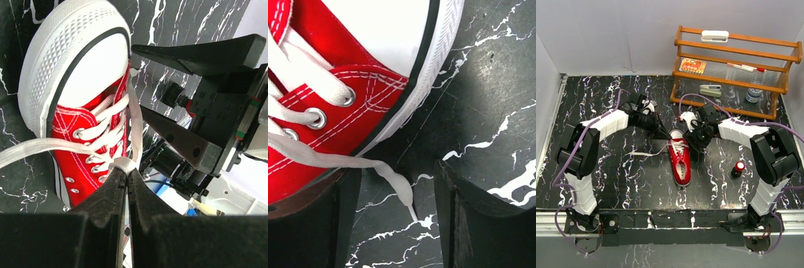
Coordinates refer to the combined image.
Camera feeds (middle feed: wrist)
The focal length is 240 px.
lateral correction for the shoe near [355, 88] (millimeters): left: 14
